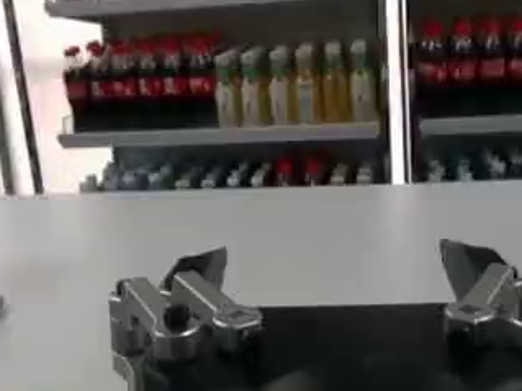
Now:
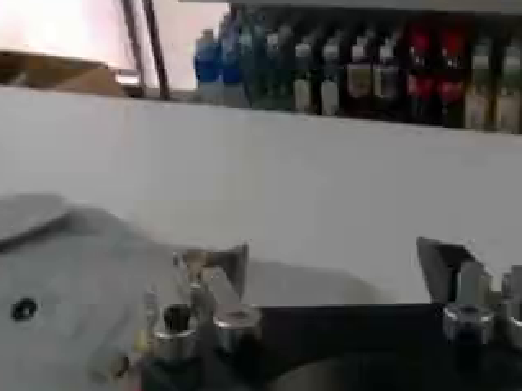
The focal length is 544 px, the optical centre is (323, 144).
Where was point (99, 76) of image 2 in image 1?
out of view
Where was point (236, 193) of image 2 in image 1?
[120, 234]
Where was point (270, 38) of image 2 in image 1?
[152, 177]
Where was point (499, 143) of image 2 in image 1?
[323, 190]
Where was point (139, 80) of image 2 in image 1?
hidden
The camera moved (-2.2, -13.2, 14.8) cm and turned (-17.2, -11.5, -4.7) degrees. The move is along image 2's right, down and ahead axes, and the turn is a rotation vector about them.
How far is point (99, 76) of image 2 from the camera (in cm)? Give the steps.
Match in image 1: out of view, so can't triangulate
Estimated depth ≈ 217.2 cm
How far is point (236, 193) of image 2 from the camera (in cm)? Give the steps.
Match in image 1: (120, 234)
Lens distortion: small
Corrected for the turn = (120, 234) rotated by (17.2, 11.5, 4.7) degrees = (238, 57)
Disparity in y = 57 - 193 = -136 px
Pixels from centre = 57 - 144 = -87 px
Depth = (focal length * move down - pixels from centre * move ahead) / disparity = (544 * (-13.2) - (-87) * 14.8) / (-136) = (-7180.8 - (-1287.6)) / (-136) = -5893.2 / (-136) = 43.3 cm
